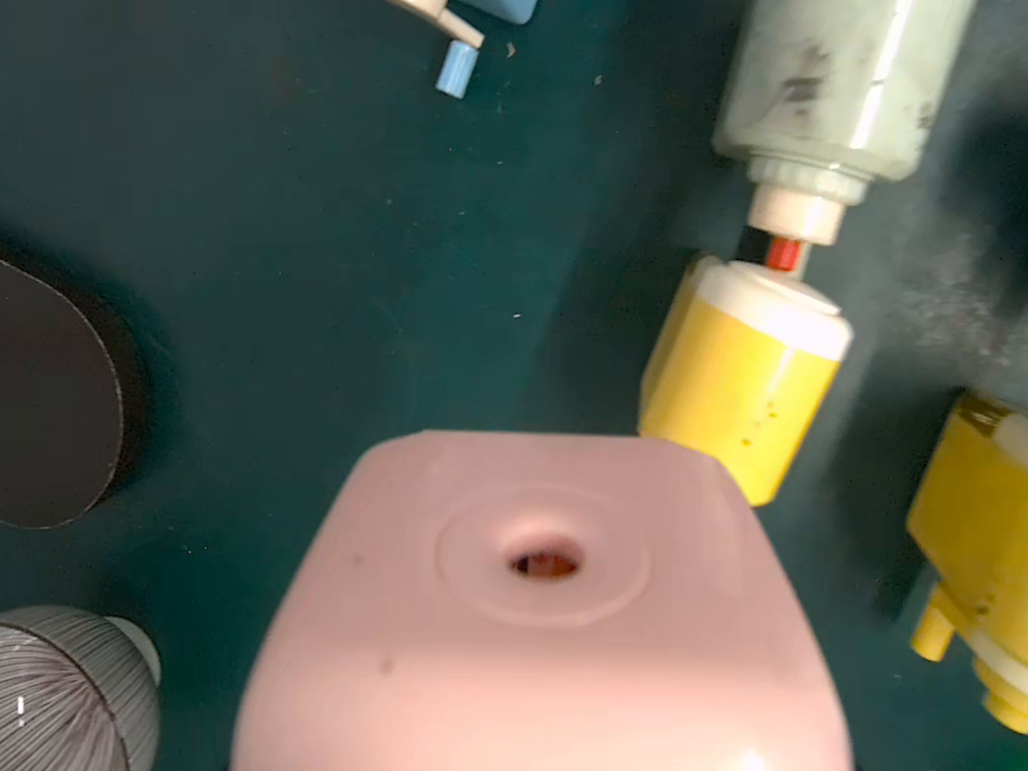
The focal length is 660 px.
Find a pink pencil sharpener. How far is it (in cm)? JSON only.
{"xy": [542, 665], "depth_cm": 6.0}
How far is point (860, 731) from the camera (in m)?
0.29
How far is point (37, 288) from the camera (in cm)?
30.7
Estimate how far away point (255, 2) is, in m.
0.29
